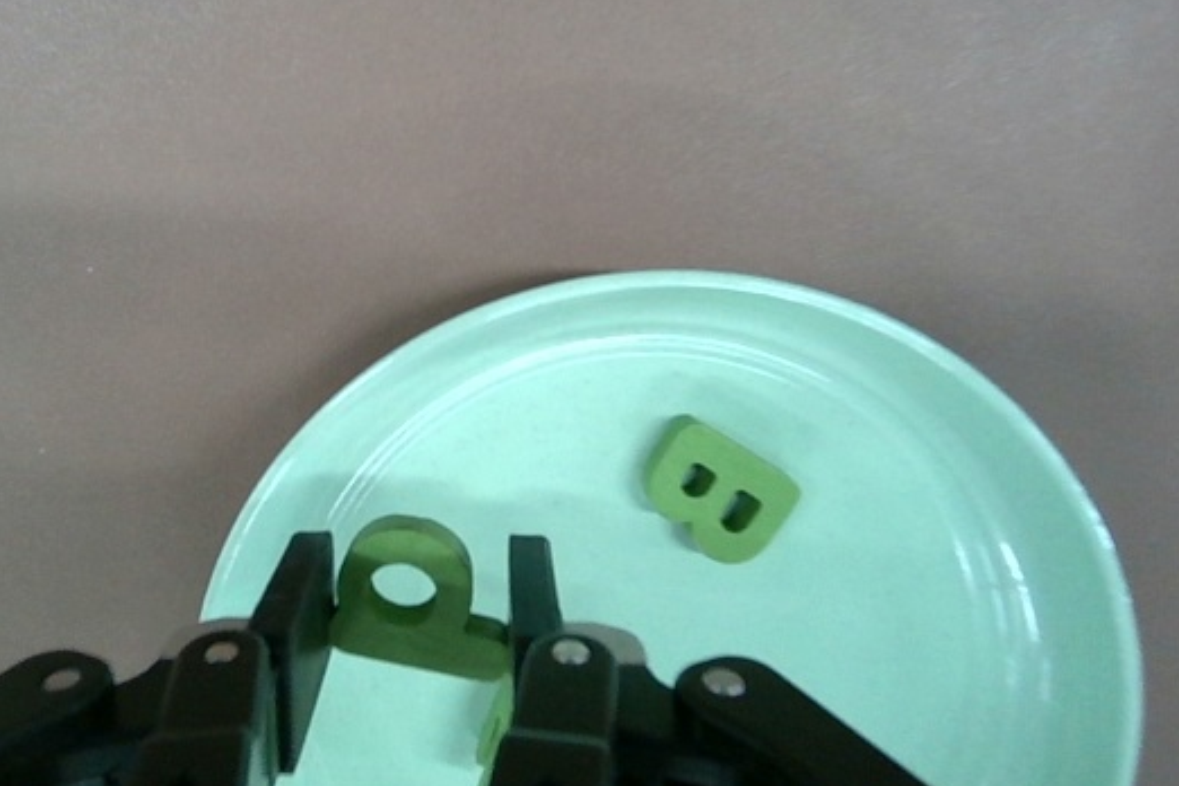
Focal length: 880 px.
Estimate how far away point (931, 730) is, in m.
0.20
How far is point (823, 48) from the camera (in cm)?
18.8
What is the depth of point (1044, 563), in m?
0.18
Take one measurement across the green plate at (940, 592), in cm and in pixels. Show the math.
Actual size ~ 16.7 cm
Edges: (325, 406), (1132, 614)
Apparent size = sqrt((1132 - 325)**2 + (614 - 406)**2) = 833 px
